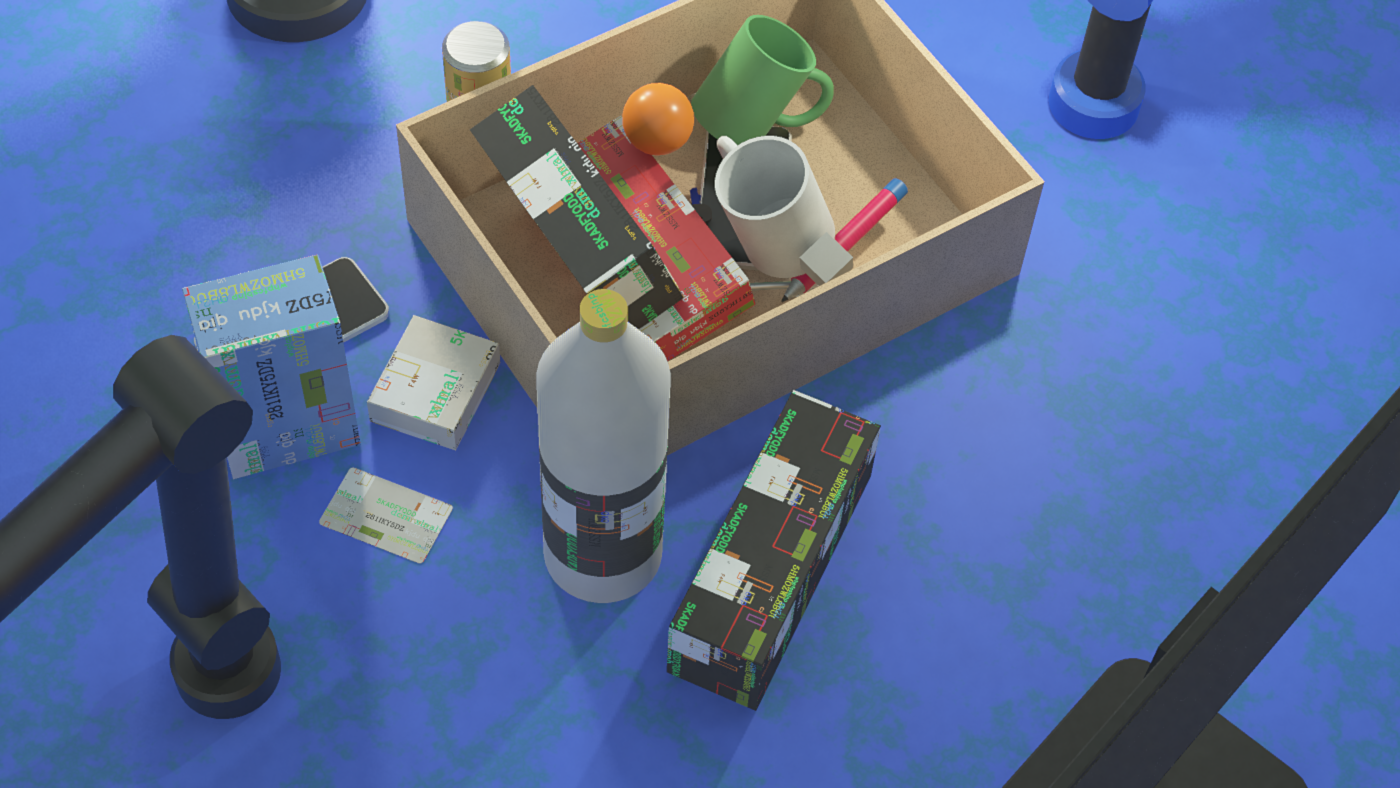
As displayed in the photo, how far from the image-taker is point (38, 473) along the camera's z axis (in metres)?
1.682

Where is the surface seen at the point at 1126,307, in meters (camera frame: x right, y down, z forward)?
(0.343, -0.070, 1.803)

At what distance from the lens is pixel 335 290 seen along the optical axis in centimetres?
177.3

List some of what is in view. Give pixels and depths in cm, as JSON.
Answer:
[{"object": "cube", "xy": [826, 260], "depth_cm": 171.5}]

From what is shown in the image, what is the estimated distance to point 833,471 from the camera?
162.2 cm

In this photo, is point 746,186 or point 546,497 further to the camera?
point 746,186

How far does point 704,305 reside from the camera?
1.720 metres

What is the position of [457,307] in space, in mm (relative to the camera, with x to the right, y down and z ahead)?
(-192, -69, 1779)

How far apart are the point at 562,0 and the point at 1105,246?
520 mm

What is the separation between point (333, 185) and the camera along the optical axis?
1841 mm

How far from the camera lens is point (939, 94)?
5.868 ft

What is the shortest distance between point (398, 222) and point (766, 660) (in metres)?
0.516

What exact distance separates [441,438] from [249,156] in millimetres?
329

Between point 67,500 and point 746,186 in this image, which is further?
point 746,186

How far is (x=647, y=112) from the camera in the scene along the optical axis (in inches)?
68.79

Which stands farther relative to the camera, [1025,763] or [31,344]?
[31,344]

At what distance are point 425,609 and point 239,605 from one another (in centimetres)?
18.0

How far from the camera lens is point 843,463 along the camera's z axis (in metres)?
1.626
